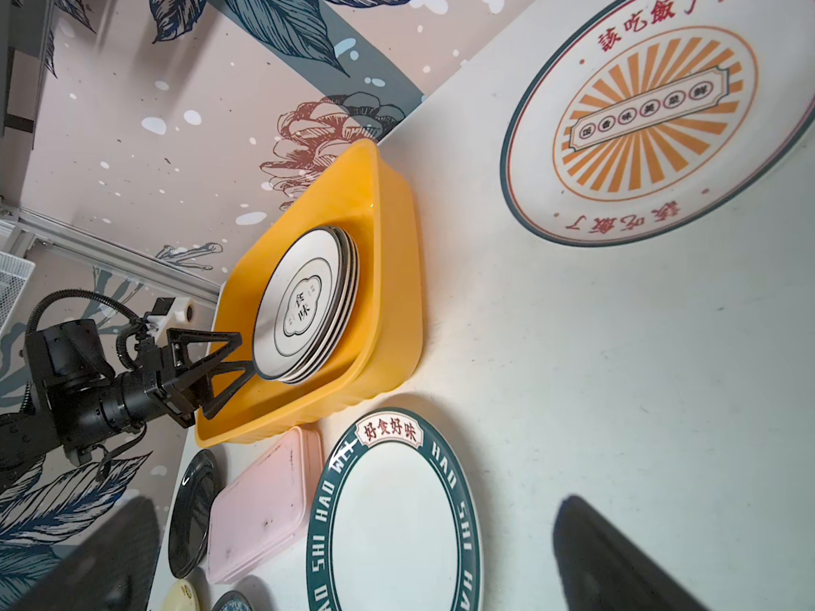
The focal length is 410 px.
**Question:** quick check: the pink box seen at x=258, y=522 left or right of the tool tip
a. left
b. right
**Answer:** a. left

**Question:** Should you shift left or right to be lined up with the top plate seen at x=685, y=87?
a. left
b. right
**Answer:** b. right

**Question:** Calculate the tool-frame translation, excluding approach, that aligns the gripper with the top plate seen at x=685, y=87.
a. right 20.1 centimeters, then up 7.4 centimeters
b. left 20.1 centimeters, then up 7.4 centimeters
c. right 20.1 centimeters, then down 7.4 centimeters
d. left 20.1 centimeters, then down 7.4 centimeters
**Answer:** a. right 20.1 centimeters, then up 7.4 centimeters

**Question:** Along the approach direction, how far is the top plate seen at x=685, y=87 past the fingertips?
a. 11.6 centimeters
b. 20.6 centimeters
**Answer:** b. 20.6 centimeters

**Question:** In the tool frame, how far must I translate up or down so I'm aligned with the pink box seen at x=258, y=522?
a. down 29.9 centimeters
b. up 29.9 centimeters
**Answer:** a. down 29.9 centimeters

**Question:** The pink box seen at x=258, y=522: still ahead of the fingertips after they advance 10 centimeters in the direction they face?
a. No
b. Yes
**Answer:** b. Yes

